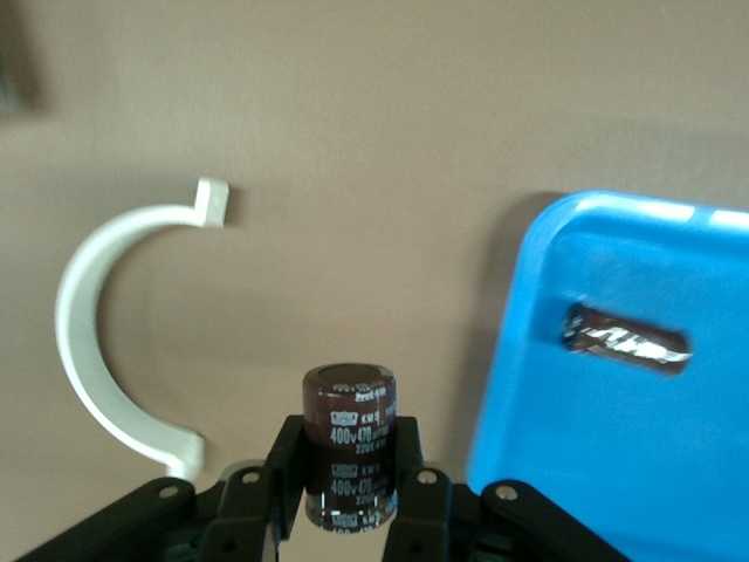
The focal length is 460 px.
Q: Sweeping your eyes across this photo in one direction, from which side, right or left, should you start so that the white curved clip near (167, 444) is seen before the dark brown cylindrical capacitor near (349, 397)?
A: left
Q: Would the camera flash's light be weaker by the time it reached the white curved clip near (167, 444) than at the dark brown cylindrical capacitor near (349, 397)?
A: yes
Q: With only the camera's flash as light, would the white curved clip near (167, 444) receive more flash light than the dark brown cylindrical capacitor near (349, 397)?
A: no
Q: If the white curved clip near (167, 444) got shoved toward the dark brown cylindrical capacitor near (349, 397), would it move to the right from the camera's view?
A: yes
